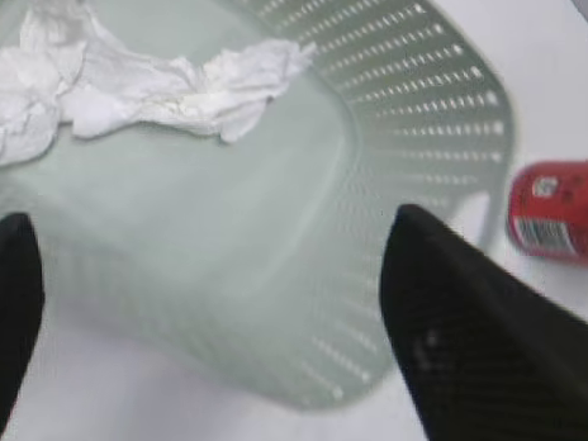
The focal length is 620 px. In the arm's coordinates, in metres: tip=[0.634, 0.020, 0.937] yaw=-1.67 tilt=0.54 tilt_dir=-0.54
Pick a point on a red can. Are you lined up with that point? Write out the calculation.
Red can: pixel (568, 205)
Going straight down, the gripper lands at: (122, 209)
Error right in the picture: about 0.200 m
Error up in the picture: about 0.000 m
Picture right, in the arm's axes = (cos(yaw), sin(yaw)) = (cos(-1.67), sin(-1.67)) = (-0.099, -0.995)
Picture up, in the arm's axes = (-sin(yaw), cos(yaw)) = (0.995, -0.099)
Move = error right * picture right + error up * picture up = 0.200 * (-0.099, -0.995) + 0.000 * (0.995, -0.099) = (-0.020, -0.199) m
Goal = tip + move = (0.634, 0.020) + (-0.020, -0.199) = (0.614, -0.179) m
Length of the move = sqrt((-0.020)^2 + (-0.199)^2) = 0.200 m
Lined up (within 0.02 m)? 0.200 >= 0.02, so no
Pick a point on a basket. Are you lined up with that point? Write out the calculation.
Basket: pixel (236, 255)
Going straight down, the gripper lands at: (122, 209)
Error right in the picture: about 0.051 m
Error up in the picture: about -0.022 m
Picture right, in the arm's axes = (cos(yaw), sin(yaw)) = (cos(-1.67), sin(-1.67)) = (-0.099, -0.995)
Picture up, in the arm's axes = (-sin(yaw), cos(yaw)) = (0.995, -0.099)
Move = error right * picture right + error up * picture up = 0.051 * (-0.099, -0.995) + (-0.022) * (0.995, -0.099) = (-0.027, -0.049) m
Goal = tip + move = (0.634, 0.020) + (-0.027, -0.049) = (0.607, -0.029) m
Length of the move = sqrt((-0.027)^2 + (-0.049)^2) = 0.056 m
Lined up (within 0.02 m)? 0.056 >= 0.02, so no
